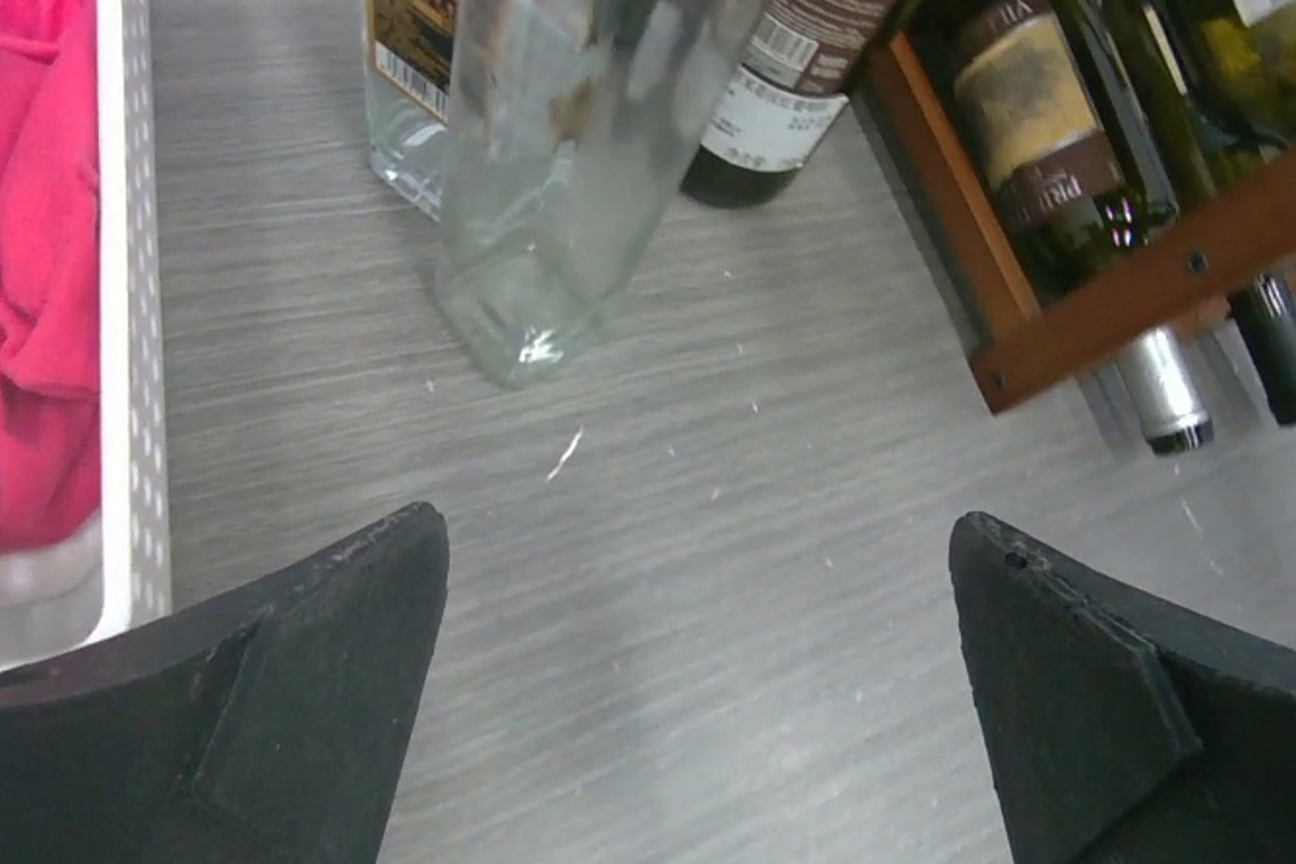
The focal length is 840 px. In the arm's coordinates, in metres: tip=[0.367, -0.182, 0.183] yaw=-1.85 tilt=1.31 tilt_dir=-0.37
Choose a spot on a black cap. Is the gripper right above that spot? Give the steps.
Black cap: at (1180, 442)
Going straight down, the gripper lands at: (547, 664)
Error right in the picture: about 0.273 m
Error up in the picture: about 0.105 m
Picture right, in the arm's axes = (cos(yaw), sin(yaw)) = (cos(-1.85), sin(-1.85)) = (-0.276, -0.961)
Picture up, in the arm's axes = (-sin(yaw), cos(yaw)) = (0.961, -0.276)
Move = error right * picture right + error up * picture up = 0.273 * (-0.276, -0.961) + 0.105 * (0.961, -0.276) = (0.026, -0.291) m
Target = tip + move = (0.367, -0.182) + (0.026, -0.291) = (0.393, -0.473) m
Distance to move = sqrt(0.026^2 + (-0.291)^2) = 0.292 m
Lined up (within 0.02 m)? 0.292 >= 0.02, so no
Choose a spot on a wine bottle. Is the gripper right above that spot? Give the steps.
Wine bottle: at (1295, 31)
Going straight down, the gripper lands at: (547, 664)
Error right in the picture: about 0.209 m
Error up in the picture: about 0.192 m
Picture right, in the arm's axes = (cos(yaw), sin(yaw)) = (cos(-1.85), sin(-1.85)) = (-0.276, -0.961)
Picture up, in the arm's axes = (-sin(yaw), cos(yaw)) = (0.961, -0.276)
Move = error right * picture right + error up * picture up = 0.209 * (-0.276, -0.961) + 0.192 * (0.961, -0.276) = (0.127, -0.254) m
Target = tip + move = (0.367, -0.182) + (0.127, -0.254) = (0.494, -0.436) m
Distance to move = sqrt(0.127^2 + (-0.254)^2) = 0.284 m
Lined up (within 0.02 m)? 0.284 >= 0.02, so no
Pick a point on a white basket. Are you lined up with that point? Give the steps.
White basket: at (24, 632)
Going straight down, the gripper lands at: (547, 664)
Error right in the picture: about -0.139 m
Error up in the picture: about -0.006 m (measured parallel to the ground, though from here the point appears above the landing spot)
Picture right, in the arm's axes = (cos(yaw), sin(yaw)) = (cos(-1.85), sin(-1.85)) = (-0.276, -0.961)
Picture up, in the arm's axes = (-sin(yaw), cos(yaw)) = (0.961, -0.276)
Move = error right * picture right + error up * picture up = -0.139 * (-0.276, -0.961) + (-0.006) * (0.961, -0.276) = (0.033, 0.135) m
Target = tip + move = (0.367, -0.182) + (0.033, 0.135) = (0.400, -0.047) m
Distance to move = sqrt(0.033^2 + 0.135^2) = 0.139 m
Lined up (within 0.02 m)? 0.139 >= 0.02, so no
